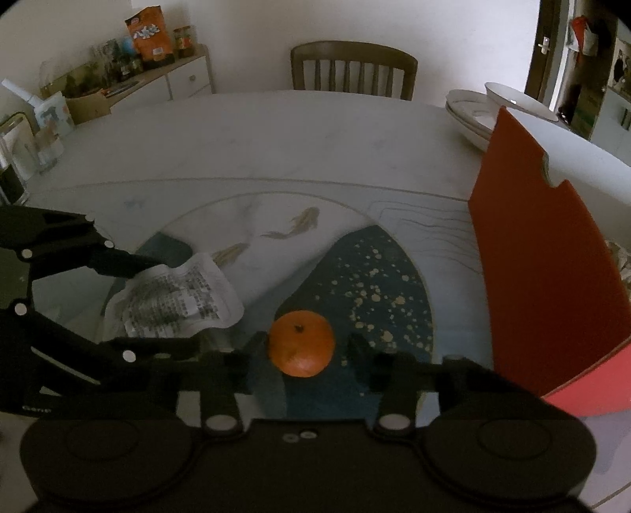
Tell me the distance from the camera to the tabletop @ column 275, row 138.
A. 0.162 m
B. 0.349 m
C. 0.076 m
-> B
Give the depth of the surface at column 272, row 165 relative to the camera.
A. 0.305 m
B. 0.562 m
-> A
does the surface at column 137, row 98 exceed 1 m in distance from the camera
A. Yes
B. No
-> B
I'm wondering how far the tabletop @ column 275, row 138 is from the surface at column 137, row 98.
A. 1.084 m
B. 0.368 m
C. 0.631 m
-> C
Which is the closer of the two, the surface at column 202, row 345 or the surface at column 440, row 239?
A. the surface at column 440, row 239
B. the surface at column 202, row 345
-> B
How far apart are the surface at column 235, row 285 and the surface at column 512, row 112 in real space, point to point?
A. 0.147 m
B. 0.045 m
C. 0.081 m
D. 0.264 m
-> D
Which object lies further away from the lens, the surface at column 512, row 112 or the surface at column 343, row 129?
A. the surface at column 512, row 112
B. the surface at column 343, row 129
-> B
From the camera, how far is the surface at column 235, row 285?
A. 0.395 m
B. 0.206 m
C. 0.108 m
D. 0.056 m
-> B
